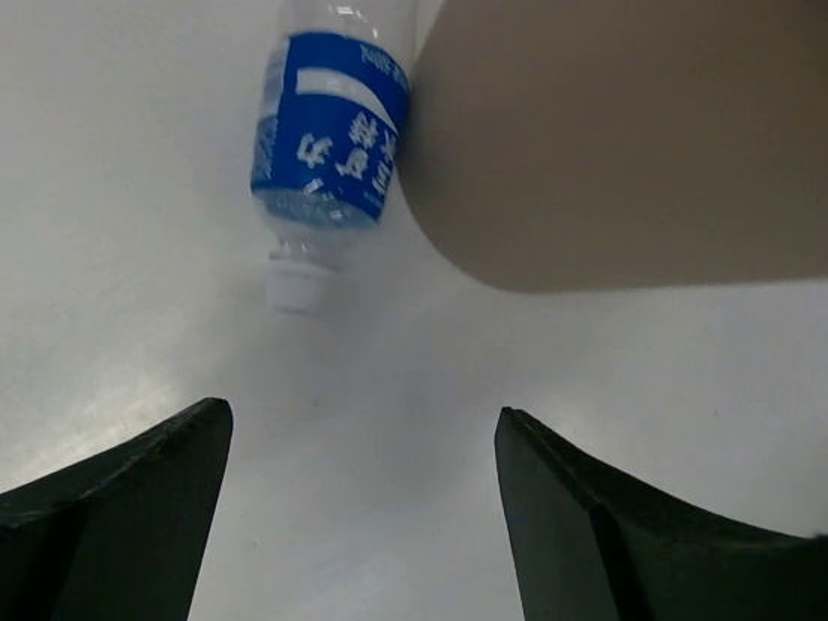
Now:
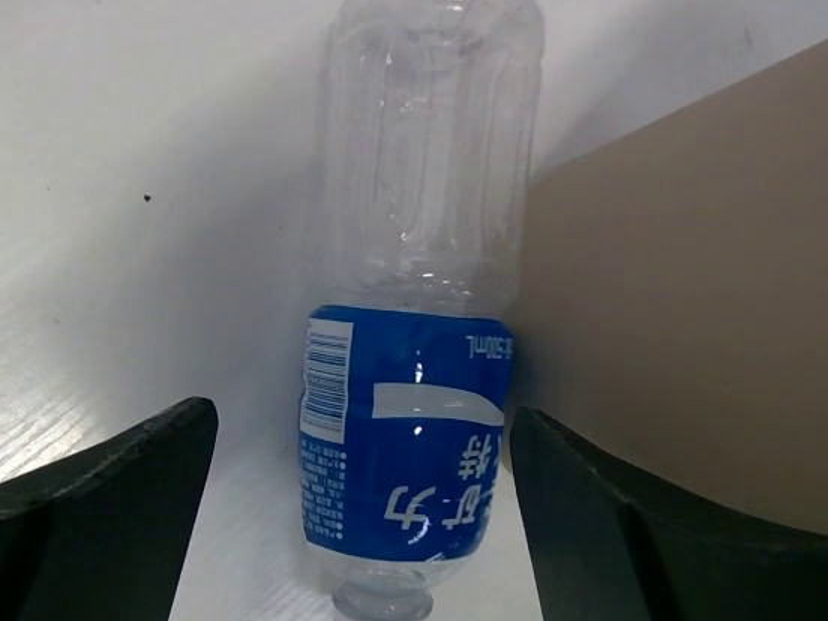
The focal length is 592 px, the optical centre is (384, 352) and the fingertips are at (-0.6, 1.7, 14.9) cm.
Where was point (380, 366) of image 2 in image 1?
[304, 61]
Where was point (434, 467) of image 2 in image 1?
[332, 126]
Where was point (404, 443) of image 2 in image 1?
[313, 108]
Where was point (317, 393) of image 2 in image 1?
[266, 88]
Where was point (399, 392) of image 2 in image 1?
[312, 73]
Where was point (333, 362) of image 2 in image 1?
[278, 65]
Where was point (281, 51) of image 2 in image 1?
out of view
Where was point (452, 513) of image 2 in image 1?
[342, 161]
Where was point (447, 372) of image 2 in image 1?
[344, 63]
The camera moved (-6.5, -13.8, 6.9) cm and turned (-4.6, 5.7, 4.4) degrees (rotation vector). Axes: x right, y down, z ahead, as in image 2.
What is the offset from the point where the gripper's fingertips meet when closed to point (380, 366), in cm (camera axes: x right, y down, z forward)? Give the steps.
Same point in image 1: (304, 61)
Lens distortion: small
Without the rotation = (304, 61) rotated by (4.6, -5.7, -4.4) degrees = (212, 2)
Parallax in y = 2 - 366 = -364 px
Pixels from centre = 2 - 352 = -350 px
Depth = (focal length * move down - pixels from centre * move ahead) / parallax = (592 * (-13.8) - (-350) * 6.9) / (-364) = (-8169.6 - (-2415)) / (-364) = -5754.6 / (-364) = 15.8 cm
Right of the camera = (x - centre x) * depth / focal length = (380 - 384) * 15.8 / 592 = -0.1 cm
Down from the camera = (y - centre y) * depth / focal length = (366 - 352) * 15.8 / 592 = 0.4 cm
Offset = (right, down, depth) - fingertips = (-0.1, 0.4, 15.8) - (-0.6, 1.7, 14.9) = (0.5, -1.3, 0.9) cm
Would the fingertips close on that exact spot? no
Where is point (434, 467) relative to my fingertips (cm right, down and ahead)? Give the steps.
Same point in image 1: (332, 126)
Lens distortion: small
Without the rotation = (332, 126) rotated by (4.6, -5.7, -4.4) degrees = (249, 73)
Parallax in y = 73 - 467 = -394 px
Pixels from centre = 73 - 352 = -279 px
Depth = (focal length * move down - pixels from centre * move ahead) / parallax = (592 * (-13.8) - (-279) * 6.9) / (-394) = (-8169.6 - (-1925.1)) / (-394) = -6244.5 / (-394) = 15.8 cm
Right of the camera = (x - centre x) * depth / focal length = (434 - 384) * 15.8 / 592 = 1.3 cm
Down from the camera = (y - centre y) * depth / focal length = (467 - 352) * 15.8 / 592 = 3.1 cm
Offset = (right, down, depth) - fingertips = (1.3, 3.1, 15.8) - (-0.6, 1.7, 14.9) = (1.9, 1.4, 0.9) cm
Would the fingertips close on that exact spot? maybe
